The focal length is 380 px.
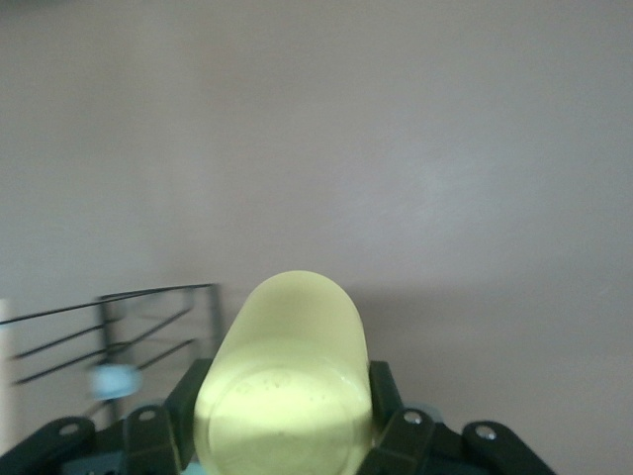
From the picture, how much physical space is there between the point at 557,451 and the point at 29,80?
66.2 centimetres

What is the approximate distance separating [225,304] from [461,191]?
0.252 meters

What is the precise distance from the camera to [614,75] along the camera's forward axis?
1.067ft

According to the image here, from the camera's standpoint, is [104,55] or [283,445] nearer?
[283,445]

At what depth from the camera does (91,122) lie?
1.378 feet

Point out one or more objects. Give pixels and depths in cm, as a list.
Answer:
- yellow cup (291, 376): 11.6 cm
- holder (118, 331): 40.7 cm

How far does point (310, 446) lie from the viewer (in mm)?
117

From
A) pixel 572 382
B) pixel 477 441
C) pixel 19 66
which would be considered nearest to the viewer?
pixel 477 441

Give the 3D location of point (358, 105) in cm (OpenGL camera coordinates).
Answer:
(3.8, 12.8, -36.6)

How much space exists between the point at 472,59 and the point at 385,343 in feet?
0.896

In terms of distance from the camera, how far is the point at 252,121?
15.16 inches

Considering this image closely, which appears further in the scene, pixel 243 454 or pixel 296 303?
pixel 296 303

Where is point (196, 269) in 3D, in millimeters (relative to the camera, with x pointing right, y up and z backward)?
(-126, -31, -393)

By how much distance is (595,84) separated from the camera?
1.075ft

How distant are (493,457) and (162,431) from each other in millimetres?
88

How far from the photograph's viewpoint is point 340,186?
367mm

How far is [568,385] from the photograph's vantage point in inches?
12.89

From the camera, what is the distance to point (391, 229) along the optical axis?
35.8 centimetres
